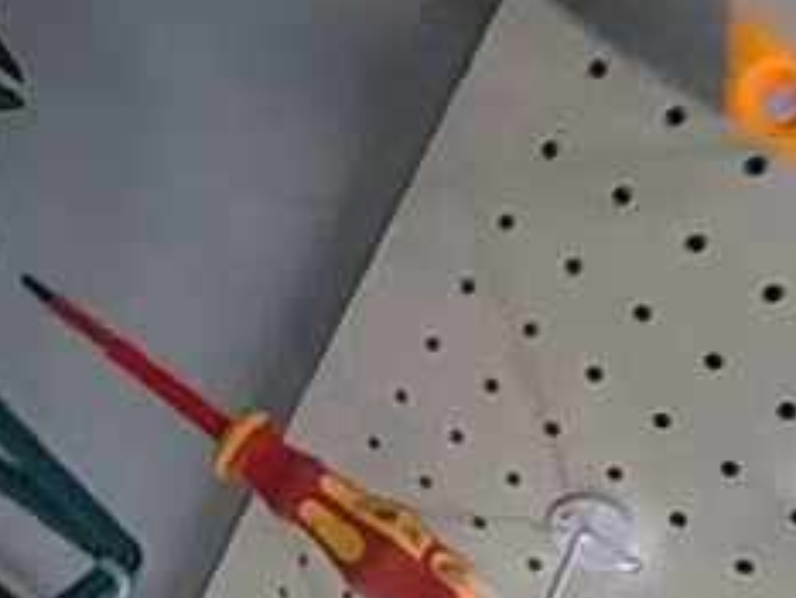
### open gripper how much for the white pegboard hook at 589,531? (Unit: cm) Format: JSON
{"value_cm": 3.1}

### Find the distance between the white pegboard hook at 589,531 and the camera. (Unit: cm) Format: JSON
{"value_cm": 29.3}

